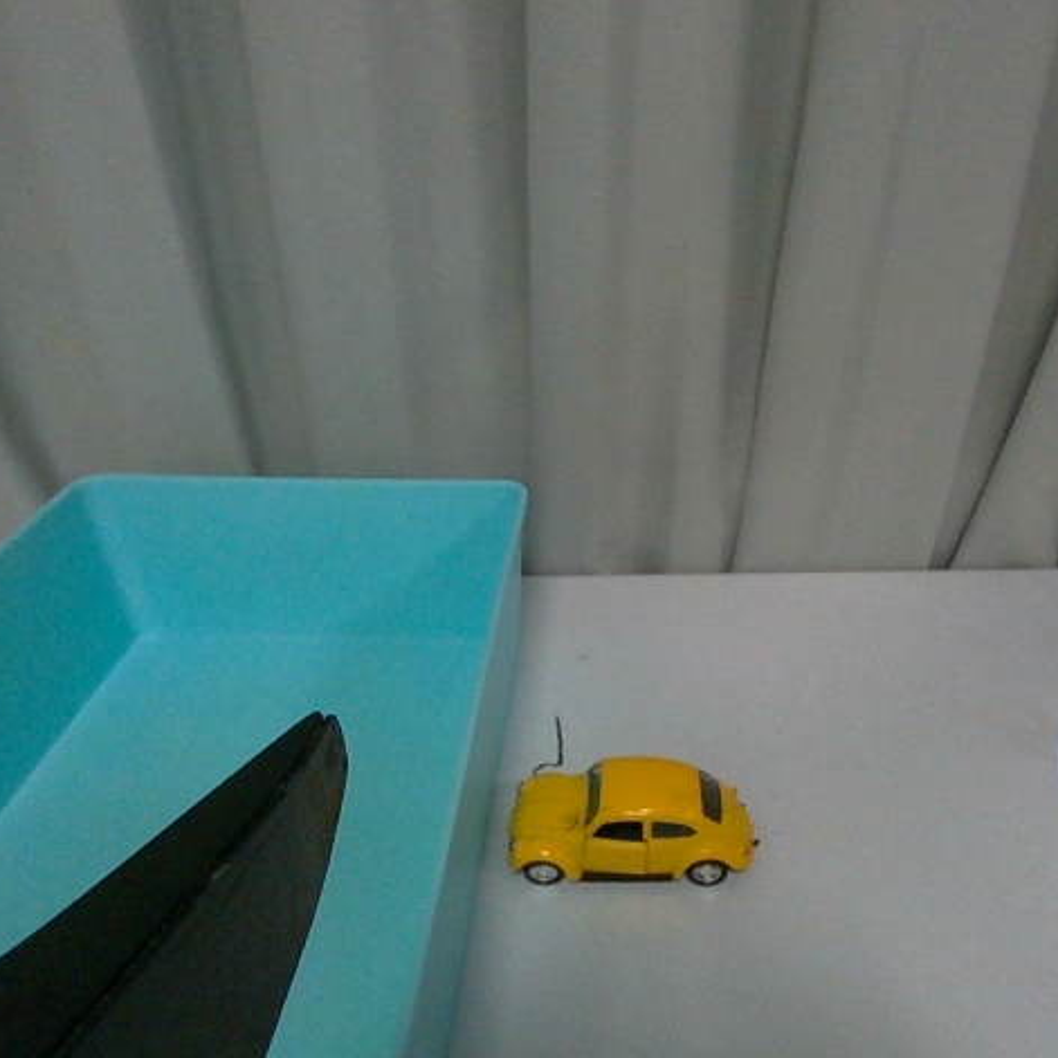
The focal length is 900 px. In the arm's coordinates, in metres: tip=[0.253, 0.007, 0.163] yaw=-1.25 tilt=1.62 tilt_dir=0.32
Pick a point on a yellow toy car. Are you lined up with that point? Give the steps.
Yellow toy car: at (634, 818)
Where the gripper would land if lowered vertically: below the image
Offset right in the image ≈ 0.006 m
Offset up in the image ≈ 0.190 m
Image right, in the arm's axes = (cos(yaw), sin(yaw)) = (cos(-1.25), sin(-1.25)) = (0.315, -0.949)
Image up, in the arm's axes = (-sin(yaw), cos(yaw)) = (0.949, 0.315)
Move = offset right × image right + offset up × image up = 0.006 × (0.315, -0.949) + 0.190 × (0.949, 0.315) = (0.182, 0.054) m
New position = tip + move = (0.253, 0.007) + (0.182, 0.054) = (0.435, 0.061) m
Length of the move = √(0.182² + 0.054²) = 0.190 m
Lined up (within 0.02 m)? 0.190 ≥ 0.02, so no
